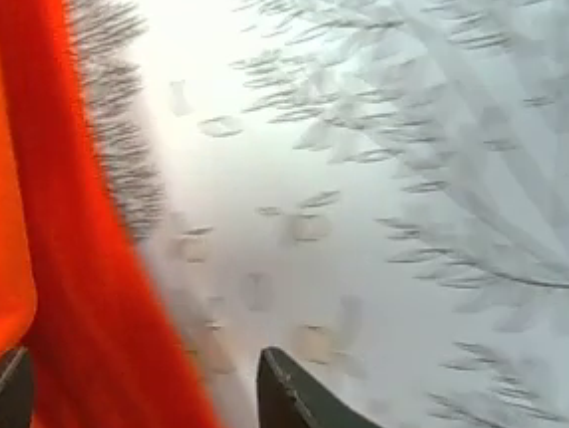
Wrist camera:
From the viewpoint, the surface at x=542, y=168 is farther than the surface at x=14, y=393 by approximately 40mm.
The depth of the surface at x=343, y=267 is 174mm.
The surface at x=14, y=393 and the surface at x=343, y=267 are 79mm apart.
